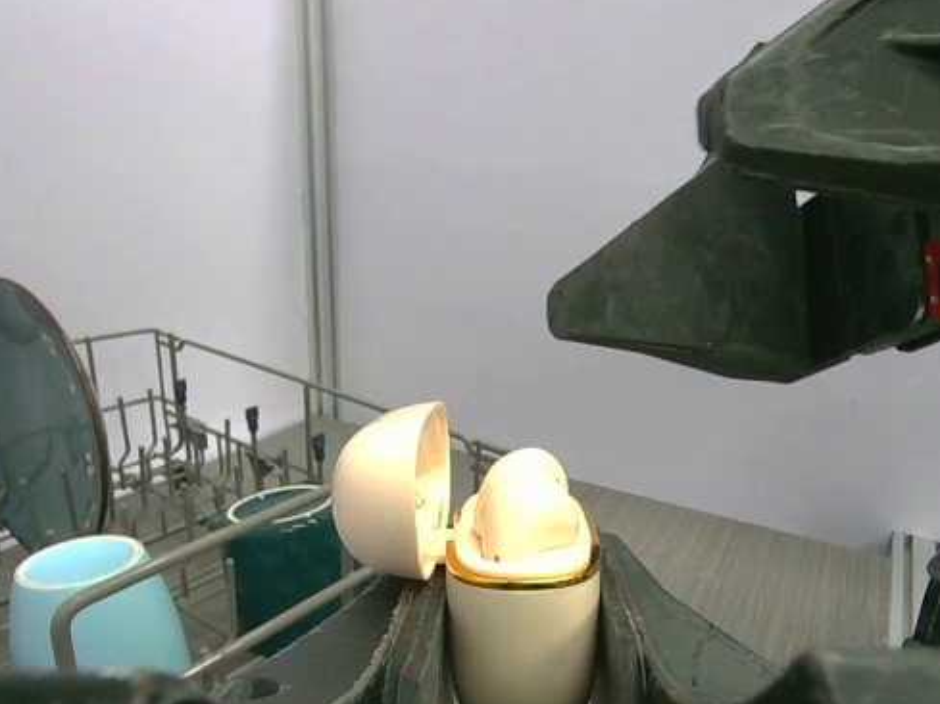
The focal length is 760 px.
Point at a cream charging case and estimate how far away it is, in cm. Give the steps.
Position in the image: (519, 554)
Opposite edges: (388, 414), (589, 698)
Span in pixels = √((589 − 388)² + (698 − 414)²) = 348 px
Physical span ≈ 5.2 cm
Distance from the camera = focal length × physical span / span in pixels = 760 × 5.2 / 348 = 11.4 cm
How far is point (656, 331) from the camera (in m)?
0.191
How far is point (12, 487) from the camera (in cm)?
56.8
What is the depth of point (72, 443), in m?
0.508
